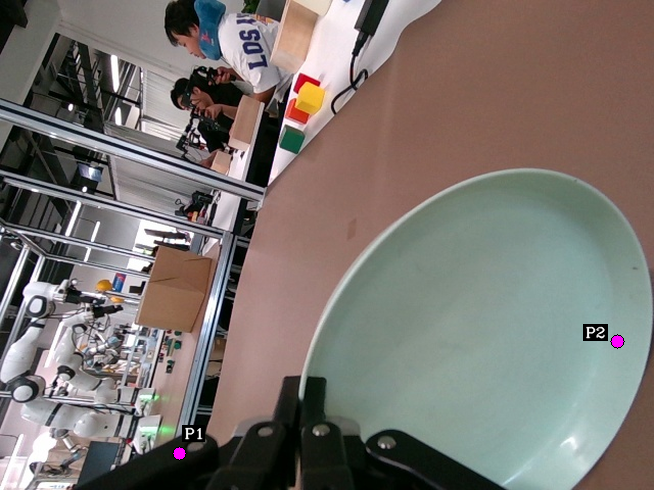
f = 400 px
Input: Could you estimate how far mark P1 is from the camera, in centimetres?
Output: approximately 10.6 cm
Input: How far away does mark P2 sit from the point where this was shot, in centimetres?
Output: approximately 18.3 cm
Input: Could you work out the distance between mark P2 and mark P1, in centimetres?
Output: approximately 19.2 cm
